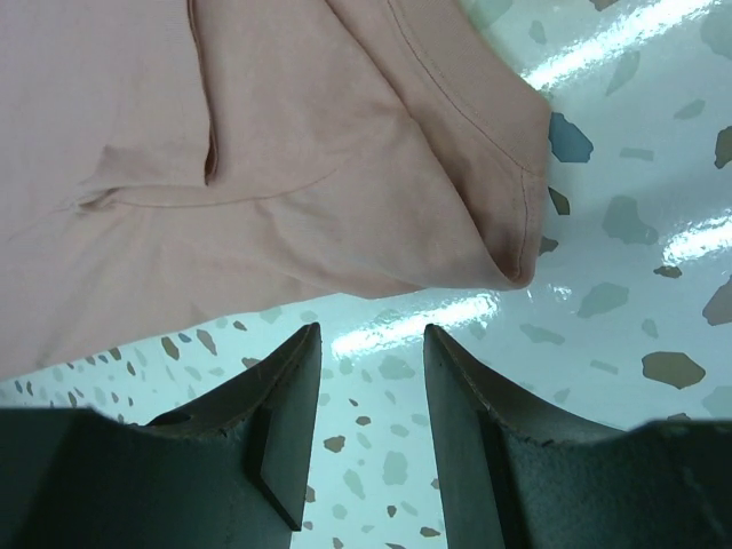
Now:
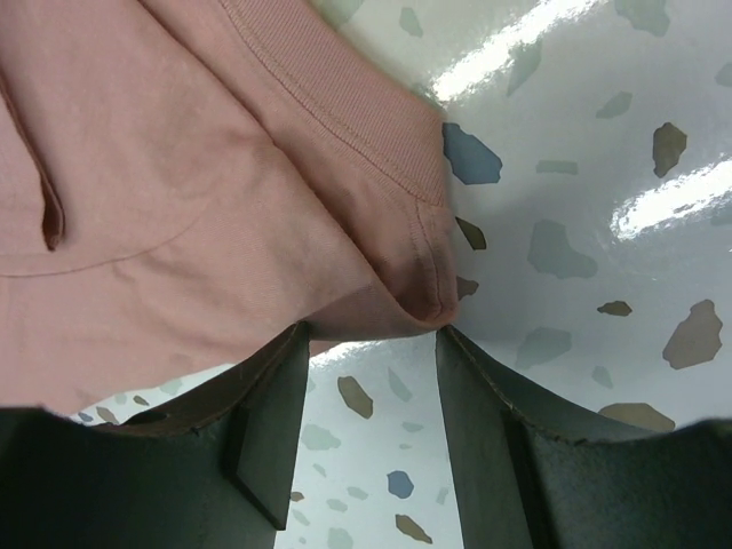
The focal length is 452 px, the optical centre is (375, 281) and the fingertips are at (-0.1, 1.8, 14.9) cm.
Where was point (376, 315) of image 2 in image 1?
[469, 262]
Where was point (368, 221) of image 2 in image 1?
[479, 183]
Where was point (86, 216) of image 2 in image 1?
[238, 161]
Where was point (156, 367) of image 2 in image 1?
[269, 292]
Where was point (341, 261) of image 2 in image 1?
[450, 213]
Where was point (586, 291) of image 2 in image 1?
[646, 255]
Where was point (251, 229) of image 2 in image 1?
[380, 181]
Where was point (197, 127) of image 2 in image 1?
[349, 97]
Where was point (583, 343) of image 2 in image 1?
[638, 298]
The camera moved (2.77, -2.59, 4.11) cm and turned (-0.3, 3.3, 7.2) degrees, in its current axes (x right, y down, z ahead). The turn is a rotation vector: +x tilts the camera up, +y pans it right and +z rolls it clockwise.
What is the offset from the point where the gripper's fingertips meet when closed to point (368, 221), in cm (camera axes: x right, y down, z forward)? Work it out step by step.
Same point in image 1: (479, 183)
Lens distortion: small
With the camera's turn undone = (479, 183) rotated by (0.3, -3.3, -7.2) degrees = (439, 171)
Parallax in x = 439 - 368 = 71 px
Pixels from centre = 439 - 375 = 64 px
Depth = (focal length * move right - pixels from centre * move ahead) / parallax = (452 * 2.77 - 64 * 4.11) / 71 = (1252.04 - 263.04) / 71 = 989 / 71 = 13.9 cm
Right of the camera = (x - centre x) * depth / focal length = (368 - 375) * 13.9 / 452 = -0.2 cm
Down from the camera = (y - centre y) * depth / focal length = (221 - 281) * 13.9 / 452 = -1.8 cm
Offset = (right, down, depth) - fingertips = (-0.2, -1.8, 13.9) - (-0.1, 1.8, 14.9) = (-0.1, -3.6, -1.0) cm
Would closing now pinch that exact spot? no
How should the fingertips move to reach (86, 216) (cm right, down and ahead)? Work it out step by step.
Same point in image 1: (238, 161)
Lens distortion: small
With the camera's turn undone = (238, 161) rotated by (0.3, -3.3, -7.2) degrees = (194, 176)
Parallax in x = 194 - 86 = 108 px
Pixels from centre = 194 - 375 = -181 px
Depth = (focal length * move right - pixels from centre * move ahead) / parallax = (452 * 2.77 - (-181) * 4.11) / 108 = (1252.04 - (-743.91)) / 108 = 1995.95 / 108 = 18.5 cm
Right of the camera = (x - centre x) * depth / focal length = (86 - 375) * 18.5 / 452 = -11.8 cm
Down from the camera = (y - centre y) * depth / focal length = (216 - 281) * 18.5 / 452 = -2.7 cm
Offset = (right, down, depth) - fingertips = (-11.8, -2.7, 18.5) - (-0.1, 1.8, 14.9) = (-11.7, -4.5, 3.6) cm
Would closing now pinch that exact spot? no
